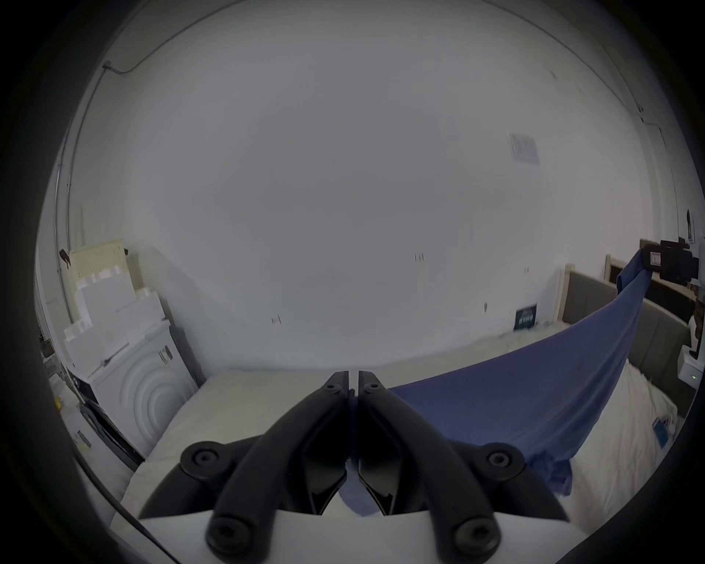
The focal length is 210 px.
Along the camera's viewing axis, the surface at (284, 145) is 690 mm out.
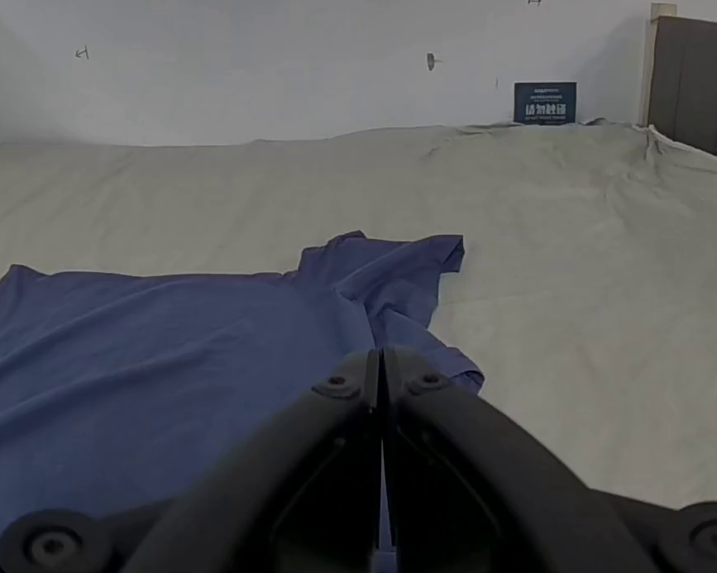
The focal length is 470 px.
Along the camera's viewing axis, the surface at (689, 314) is 459 mm out.
